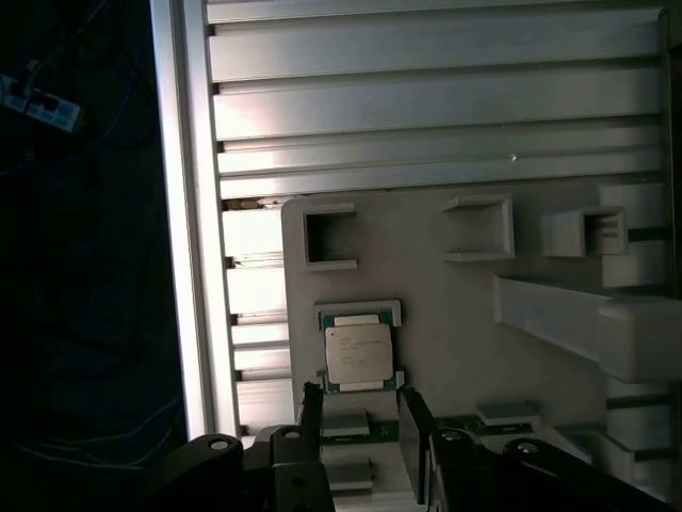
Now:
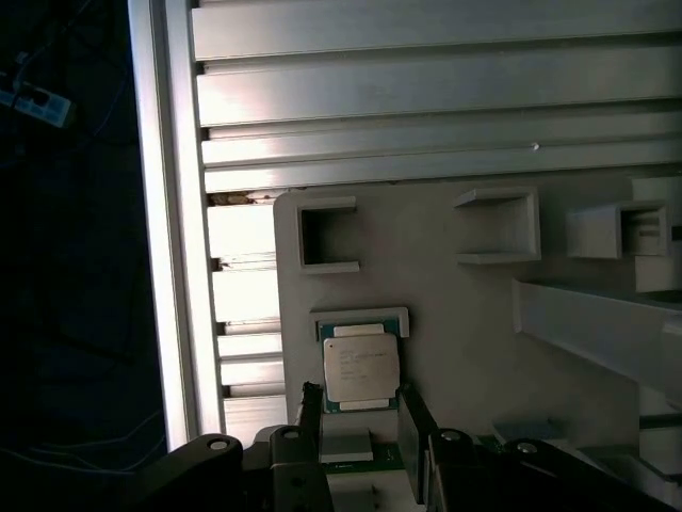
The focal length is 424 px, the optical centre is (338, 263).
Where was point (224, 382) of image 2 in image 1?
[237, 367]
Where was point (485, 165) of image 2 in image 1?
[469, 175]
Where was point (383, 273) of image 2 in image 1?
[378, 270]
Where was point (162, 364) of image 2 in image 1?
[182, 351]
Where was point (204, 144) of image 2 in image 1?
[219, 156]
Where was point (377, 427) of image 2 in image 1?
[373, 407]
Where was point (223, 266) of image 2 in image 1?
[235, 264]
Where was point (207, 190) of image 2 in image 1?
[222, 196]
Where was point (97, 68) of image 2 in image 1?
[105, 75]
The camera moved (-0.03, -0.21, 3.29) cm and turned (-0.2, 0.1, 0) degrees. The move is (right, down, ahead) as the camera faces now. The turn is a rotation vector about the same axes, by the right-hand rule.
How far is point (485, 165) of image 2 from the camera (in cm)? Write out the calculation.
Match in image 1: (469, 175)
Lens distortion: small
Without the rotation = (469, 175) rotated by (0.2, -0.1, 0) degrees = (468, 174)
Parallax in x = 468 − 485 = -17 px
Pixels from centre = 468 − 338 = 130 px
Depth = (focal length × move right − pixels from centre × move ahead) / parallax = (424 × (-0.03) − 130 × 3.29) / (-17) = (-12.72 − 427.7) / (-17) = -440.42 / (-17) = 25.9 cm
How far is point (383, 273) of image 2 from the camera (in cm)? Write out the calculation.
Match in image 1: (378, 270)
Lens distortion: small
Without the rotation = (378, 270) rotated by (0.2, -0.1, 0) degrees = (377, 269)
Parallax in x = 377 − 383 = -6 px, too small to triangulate
Depth by eye ≈ 25.3 cm
